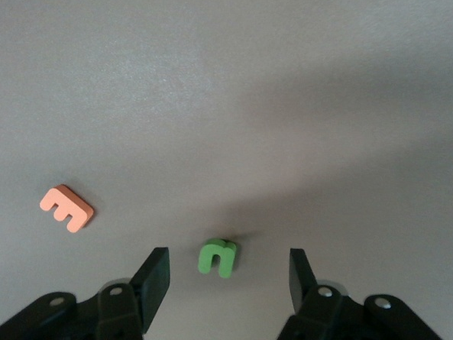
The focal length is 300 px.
Please check if the fingers are aligned to the small green letter @ (228, 260) within 2cm. Reply YES or NO.
Answer: YES
Determine the axial distance between the fingertips and the small green letter @ (228, 260).
Answer: roughly 3.5cm
